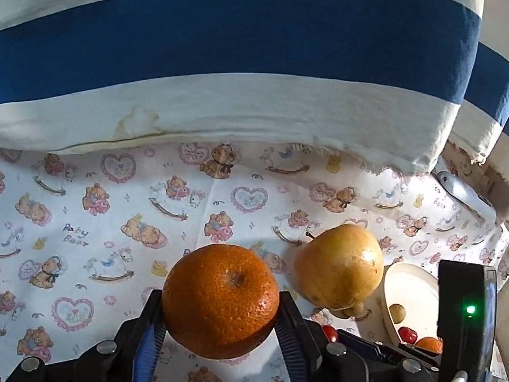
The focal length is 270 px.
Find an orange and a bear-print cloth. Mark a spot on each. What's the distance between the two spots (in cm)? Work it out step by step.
Orange: pixel (220, 295), depth: about 9.5 cm
Bear-print cloth: pixel (60, 248), depth: about 23.1 cm
Offset in the image plane: about 15.6 cm
Depth offset = 23.1 - 9.5 = 13.6 cm
Total distance = sqrt(offset in the image plane^2 + depth offset^2) = sqrt(15.6^2 + 13.6^2) = 20.7 cm
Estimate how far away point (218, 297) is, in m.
0.094
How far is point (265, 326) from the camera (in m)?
0.098
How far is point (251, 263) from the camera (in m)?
0.108
